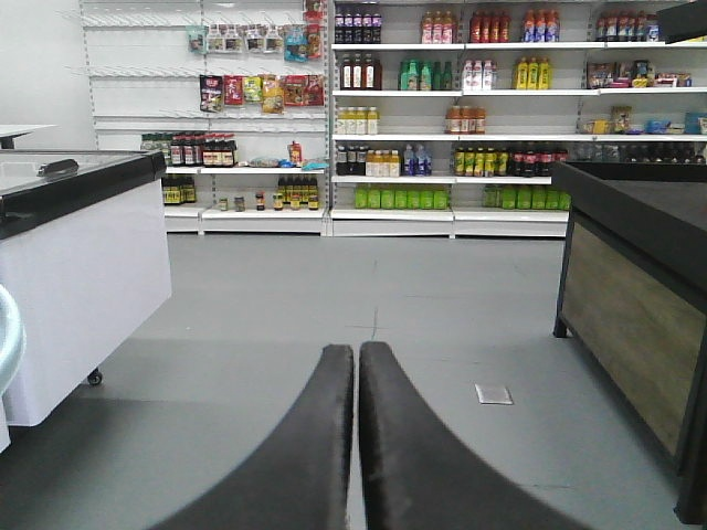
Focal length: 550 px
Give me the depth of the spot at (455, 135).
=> 382.9 cm.
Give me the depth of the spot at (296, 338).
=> 234.4 cm.
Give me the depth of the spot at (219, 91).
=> 404.4 cm.
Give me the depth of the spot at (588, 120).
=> 394.4 cm.
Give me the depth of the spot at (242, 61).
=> 401.8 cm.
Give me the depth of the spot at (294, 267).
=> 325.6 cm.
